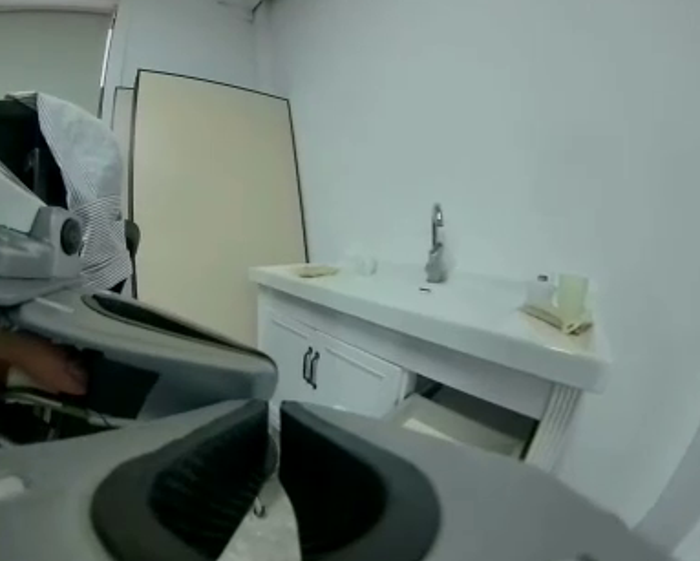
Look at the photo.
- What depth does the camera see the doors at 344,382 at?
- roughly 28.7 inches
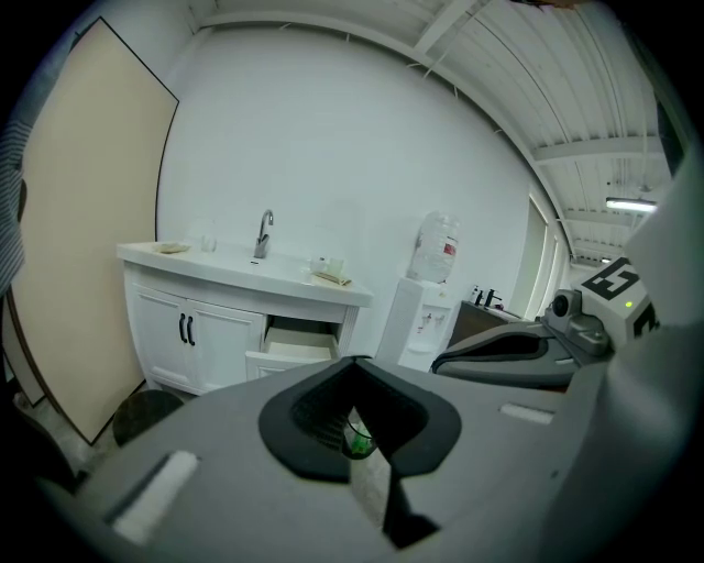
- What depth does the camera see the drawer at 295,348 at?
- roughly 22.7 inches
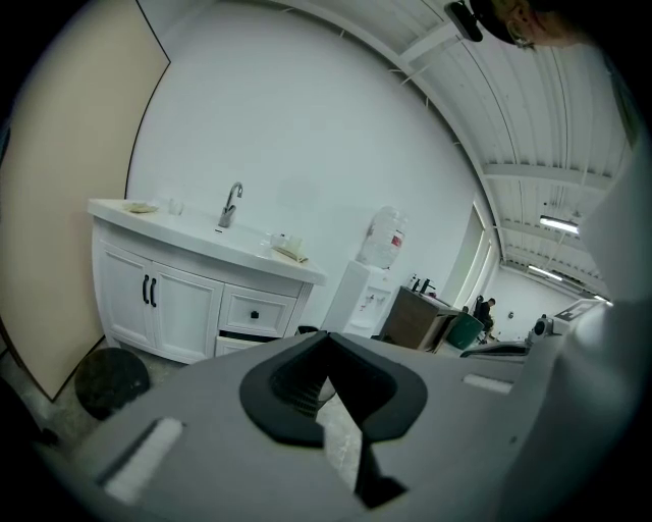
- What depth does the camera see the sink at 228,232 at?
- roughly 28.7 inches
